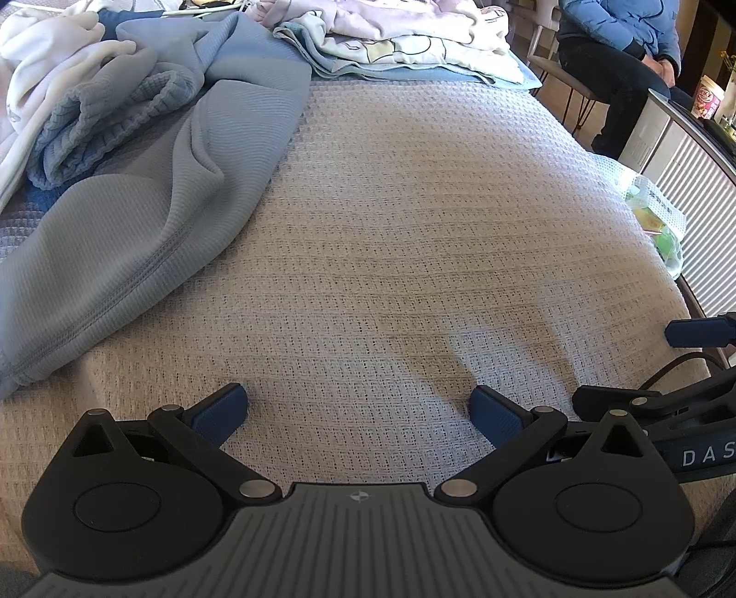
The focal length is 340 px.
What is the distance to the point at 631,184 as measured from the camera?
0.405 m

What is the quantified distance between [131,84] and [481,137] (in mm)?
250

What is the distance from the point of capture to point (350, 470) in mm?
131

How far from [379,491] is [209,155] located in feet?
0.602

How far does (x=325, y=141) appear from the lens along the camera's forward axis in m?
0.201

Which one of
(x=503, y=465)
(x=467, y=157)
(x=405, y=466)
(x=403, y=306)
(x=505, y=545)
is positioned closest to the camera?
(x=505, y=545)

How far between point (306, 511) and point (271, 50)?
28.8cm

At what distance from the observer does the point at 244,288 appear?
0.520ft

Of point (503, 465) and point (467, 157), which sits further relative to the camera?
point (467, 157)

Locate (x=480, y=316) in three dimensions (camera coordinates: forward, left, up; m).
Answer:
(0.160, -0.059, -0.003)

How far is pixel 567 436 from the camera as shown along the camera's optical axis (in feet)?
0.262

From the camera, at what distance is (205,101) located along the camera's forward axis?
0.593 ft

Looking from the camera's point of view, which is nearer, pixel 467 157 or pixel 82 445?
pixel 82 445

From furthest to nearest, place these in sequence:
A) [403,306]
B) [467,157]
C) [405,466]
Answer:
[467,157], [403,306], [405,466]

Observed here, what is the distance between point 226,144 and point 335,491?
0.185m

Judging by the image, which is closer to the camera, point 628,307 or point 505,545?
point 505,545

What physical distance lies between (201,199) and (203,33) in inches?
7.93

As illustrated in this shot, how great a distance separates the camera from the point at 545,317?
0.530ft

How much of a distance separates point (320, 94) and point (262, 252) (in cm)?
15.0

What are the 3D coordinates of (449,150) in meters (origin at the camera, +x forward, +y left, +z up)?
(0.205, -0.060, 0.106)

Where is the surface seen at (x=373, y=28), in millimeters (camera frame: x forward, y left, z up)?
(222, -12, 241)

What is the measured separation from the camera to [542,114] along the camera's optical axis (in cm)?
25.3

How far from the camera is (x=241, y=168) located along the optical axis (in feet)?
0.556
